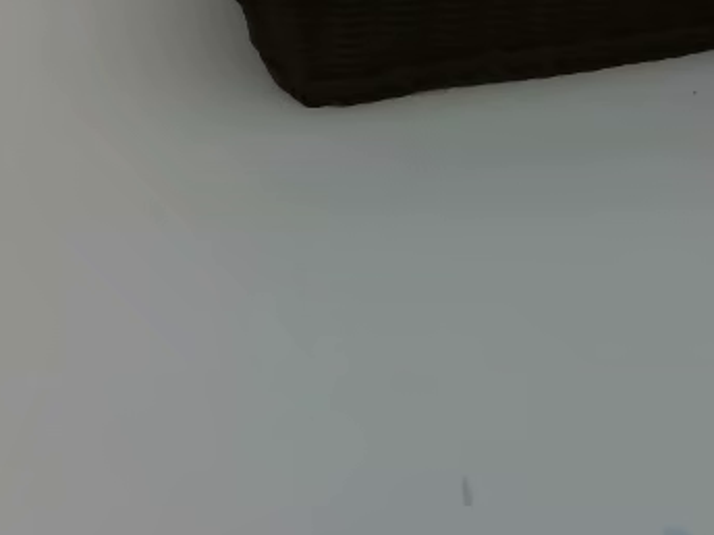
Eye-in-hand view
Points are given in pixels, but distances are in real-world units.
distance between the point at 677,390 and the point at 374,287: 0.120 m
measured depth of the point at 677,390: 0.445 m
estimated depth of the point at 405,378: 0.454 m
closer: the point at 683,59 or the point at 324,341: The point at 324,341
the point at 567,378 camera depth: 0.451 m
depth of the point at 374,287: 0.480 m
